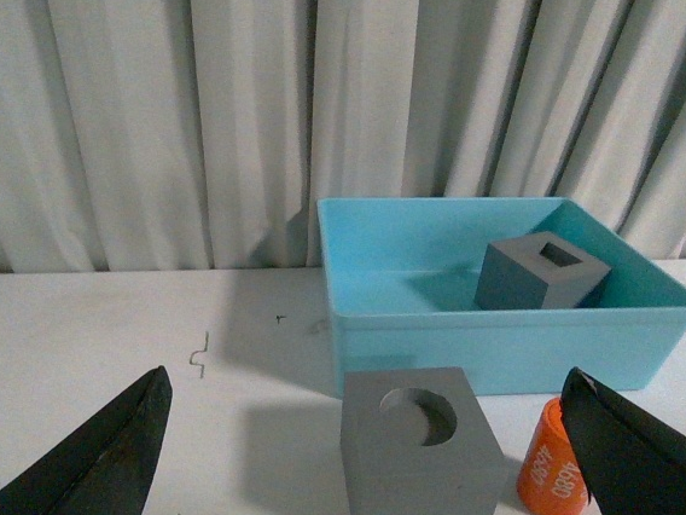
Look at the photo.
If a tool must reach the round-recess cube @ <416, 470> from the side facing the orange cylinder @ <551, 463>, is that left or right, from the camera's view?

Right

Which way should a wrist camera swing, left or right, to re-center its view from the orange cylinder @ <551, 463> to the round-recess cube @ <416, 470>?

Left

